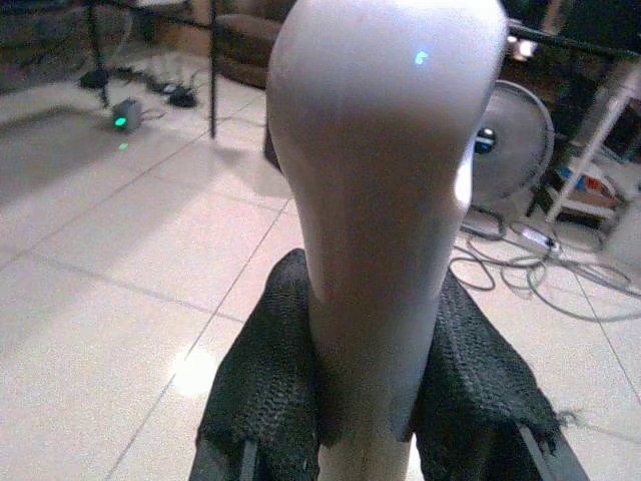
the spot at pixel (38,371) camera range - 75.7 centimeters
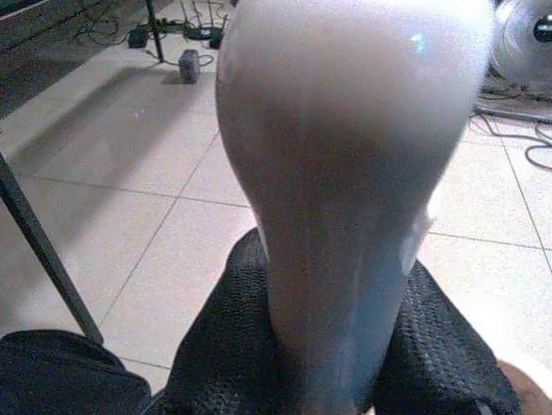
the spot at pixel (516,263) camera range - 97.8 centimeters
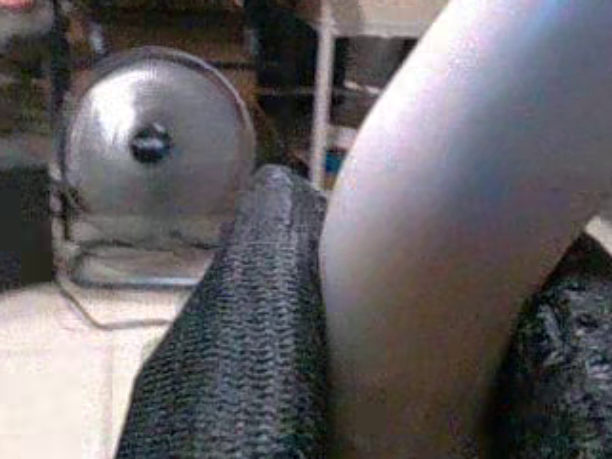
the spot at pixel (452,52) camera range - 6.5 centimeters
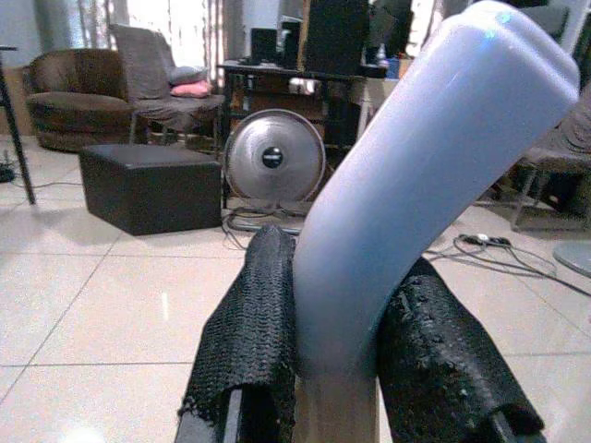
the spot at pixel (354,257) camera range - 6.6 centimeters
